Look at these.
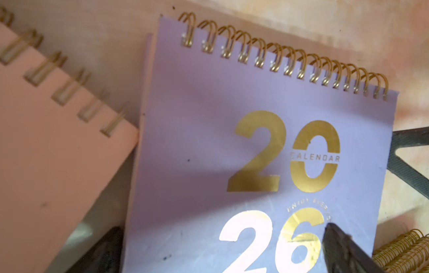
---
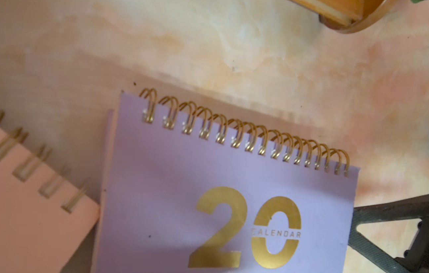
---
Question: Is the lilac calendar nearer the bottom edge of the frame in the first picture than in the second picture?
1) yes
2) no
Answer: 2) no

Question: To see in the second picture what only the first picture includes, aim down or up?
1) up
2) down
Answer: 2) down

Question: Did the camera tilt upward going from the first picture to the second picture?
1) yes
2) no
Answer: 1) yes

